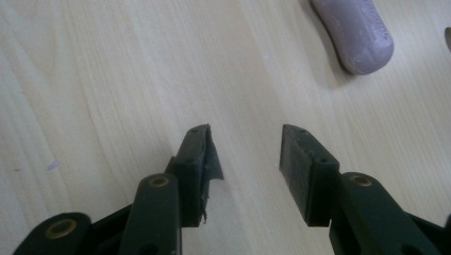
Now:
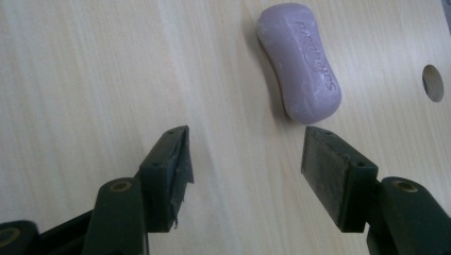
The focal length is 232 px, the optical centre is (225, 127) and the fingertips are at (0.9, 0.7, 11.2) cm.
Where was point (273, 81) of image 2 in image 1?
[328, 40]
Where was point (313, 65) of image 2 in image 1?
[369, 17]
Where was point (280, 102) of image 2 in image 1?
[336, 58]
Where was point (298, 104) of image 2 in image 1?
[359, 54]
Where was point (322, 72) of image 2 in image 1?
[377, 24]
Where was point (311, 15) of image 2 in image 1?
out of view
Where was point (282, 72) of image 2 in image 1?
[340, 29]
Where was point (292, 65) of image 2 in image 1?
[350, 20]
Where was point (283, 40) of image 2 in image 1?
[339, 0]
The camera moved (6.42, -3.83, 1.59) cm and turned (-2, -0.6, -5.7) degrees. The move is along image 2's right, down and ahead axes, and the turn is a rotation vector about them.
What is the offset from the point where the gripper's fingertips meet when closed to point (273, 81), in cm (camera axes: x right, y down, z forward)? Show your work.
Same point in image 1: (328, 40)
Lens distortion: small
With the camera's turn undone = (328, 40) rotated by (2, 0.6, 5.7) degrees = (341, 41)
Shift in x = 341 - 273 = 68 px
Pixels from centre = 341 - 225 = 116 px
Depth = (focal length · move right - pixels from centre · move ahead) / shift = (232 · 6.42 - 116 · 1.59) / 68 = (1489.44 - 184.44) / 68 = 1305 / 68 = 19.2 cm
Right of the camera = (x - centre x) · depth / focal length = (273 - 225) · 19.2 / 232 = 4.0 cm
Down from the camera = (y - centre y) · depth / focal length = (81 - 127) · 19.2 / 232 = -3.8 cm
From the fingertips = (right, down, depth) - fingertips = (4.0, -3.8, 19.2) - (0.9, 0.7, 11.2) = (3.1, -4.5, 8.0) cm
Would closing now pinch that exact spot? no
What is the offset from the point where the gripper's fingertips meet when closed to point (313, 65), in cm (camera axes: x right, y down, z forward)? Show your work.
Same point in image 1: (369, 17)
Lens distortion: small
With the camera's turn undone = (369, 17) rotated by (2, 0.6, 5.7) degrees = (386, 22)
Shift in x = 386 - 313 = 73 px
Pixels from centre = 386 - 225 = 161 px
Depth = (focal length · move right - pixels from centre · move ahead) / shift = (232 · 6.42 - 161 · 1.59) / 73 = (1489.44 - 255.99) / 73 = 1233.45 / 73 = 16.9 cm
Right of the camera = (x - centre x) · depth / focal length = (313 - 225) · 16.9 / 232 = 6.4 cm
Down from the camera = (y - centre y) · depth / focal length = (65 - 127) · 16.9 / 232 = -4.5 cm
From the fingertips = (right, down, depth) - fingertips = (6.4, -4.5, 16.9) - (0.9, 0.7, 11.2) = (5.5, -5.2, 5.7) cm
Would closing now pinch that exact spot? no
